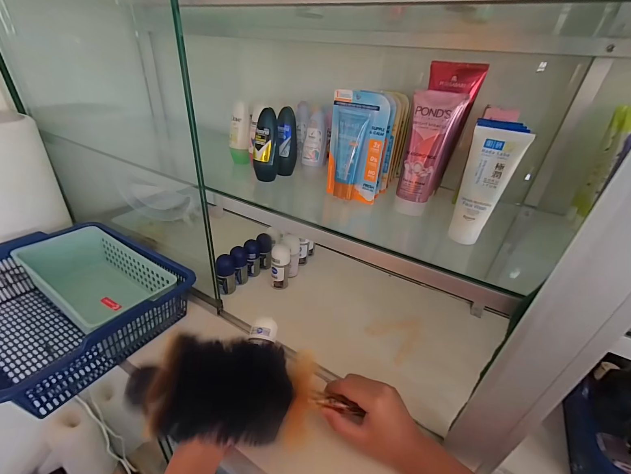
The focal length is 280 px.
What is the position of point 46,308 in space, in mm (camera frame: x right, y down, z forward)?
(-486, 129, 504)

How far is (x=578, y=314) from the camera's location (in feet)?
0.74

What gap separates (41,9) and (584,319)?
95.6cm

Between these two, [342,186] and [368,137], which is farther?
[342,186]

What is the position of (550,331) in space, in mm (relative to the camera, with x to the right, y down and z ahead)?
(202, 81, 241)

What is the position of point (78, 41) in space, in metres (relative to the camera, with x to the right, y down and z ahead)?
(-0.525, -0.433, 0.620)

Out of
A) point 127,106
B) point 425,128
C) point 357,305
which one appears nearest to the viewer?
point 425,128

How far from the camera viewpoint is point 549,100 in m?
0.43

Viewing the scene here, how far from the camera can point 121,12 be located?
68.2cm

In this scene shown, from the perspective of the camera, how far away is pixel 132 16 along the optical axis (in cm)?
70.7

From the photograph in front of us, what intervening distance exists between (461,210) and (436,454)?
0.30 m

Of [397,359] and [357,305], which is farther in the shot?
[357,305]

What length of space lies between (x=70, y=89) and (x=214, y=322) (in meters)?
0.63

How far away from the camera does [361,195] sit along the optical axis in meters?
0.42

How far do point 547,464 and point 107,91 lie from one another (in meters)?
1.12

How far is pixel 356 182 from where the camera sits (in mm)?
419

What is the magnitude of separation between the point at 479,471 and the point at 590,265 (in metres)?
0.30

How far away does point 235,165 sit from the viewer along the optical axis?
0.55 metres

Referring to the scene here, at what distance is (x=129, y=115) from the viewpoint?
0.78 metres

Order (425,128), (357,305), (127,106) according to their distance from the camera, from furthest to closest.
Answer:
1. (127,106)
2. (357,305)
3. (425,128)

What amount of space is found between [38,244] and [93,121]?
13.87 inches

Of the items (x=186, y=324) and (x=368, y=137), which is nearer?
(x=368, y=137)

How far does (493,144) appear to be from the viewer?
29.8 cm
